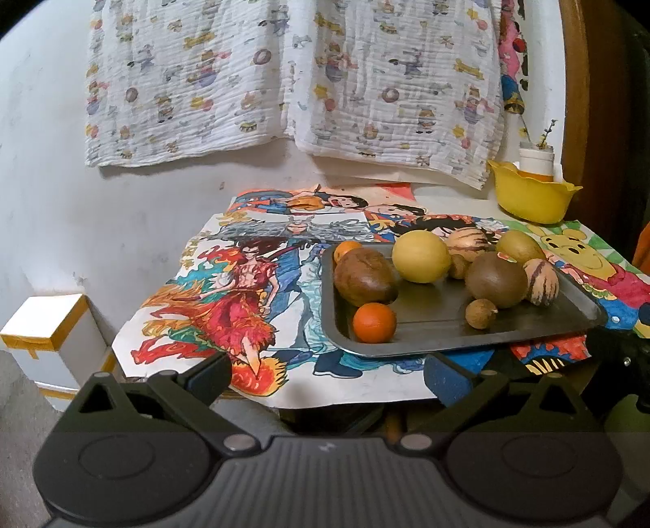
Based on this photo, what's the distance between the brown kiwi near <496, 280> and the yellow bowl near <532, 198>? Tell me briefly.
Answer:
Estimated: 14.6 inches.
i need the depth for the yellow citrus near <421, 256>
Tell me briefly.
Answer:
About 11.5 inches.
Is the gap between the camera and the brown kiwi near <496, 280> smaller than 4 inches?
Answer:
No.
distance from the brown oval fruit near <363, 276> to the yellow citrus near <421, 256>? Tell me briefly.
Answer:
Roughly 3.3 inches in a straight line.
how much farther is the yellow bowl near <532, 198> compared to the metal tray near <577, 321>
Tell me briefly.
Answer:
9.9 inches.
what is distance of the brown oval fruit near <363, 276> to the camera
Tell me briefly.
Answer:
Roughly 9.6 inches from the viewpoint.
